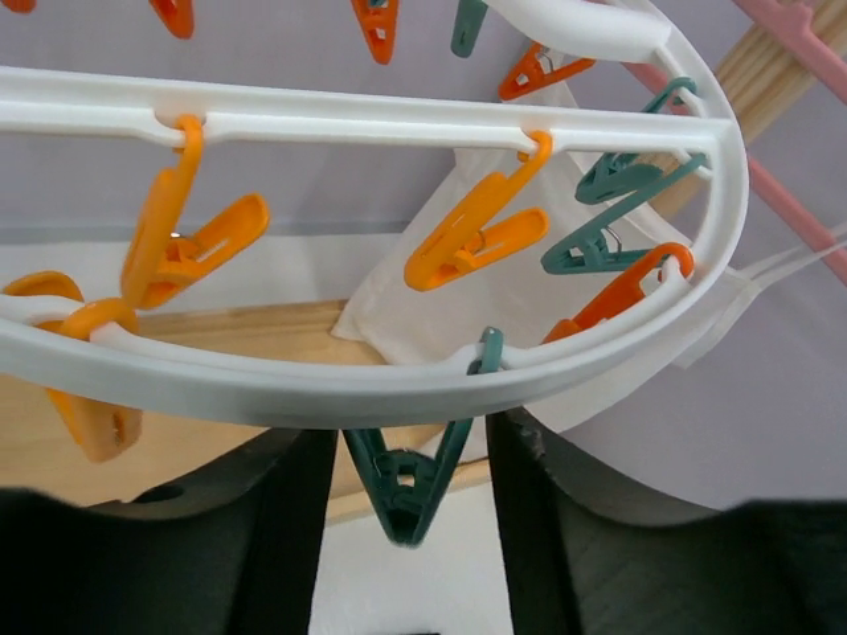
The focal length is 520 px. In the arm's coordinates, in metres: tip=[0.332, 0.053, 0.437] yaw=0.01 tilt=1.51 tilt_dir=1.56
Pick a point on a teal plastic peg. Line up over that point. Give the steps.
Teal plastic peg: at (395, 490)
Where the gripper would land: (272, 600)
Gap right in the image ≈ -0.001 m
Gap up in the image ≈ -0.026 m (measured parallel to the ground, though from here the point appears above the landing spot)
Image right, in the arm's axes = (cos(yaw), sin(yaw)) = (cos(0.01), sin(0.01)) = (1.000, 0.010)
Image up, in the arm's axes = (-sin(yaw), cos(yaw)) = (-0.010, 1.000)
Move = gap right × image right + gap up × image up = -0.001 × (1.000, 0.010) + (-0.026) × (-0.010, 1.000) = (-0.001, -0.026) m
New position = tip + move = (0.332, 0.053) + (-0.001, -0.026) = (0.331, 0.027) m
Distance to move = √((-0.001)² + (-0.026)²) = 0.026 m
Lined up before moving (within 0.02 m)? 0.026 ≥ 0.02, so no
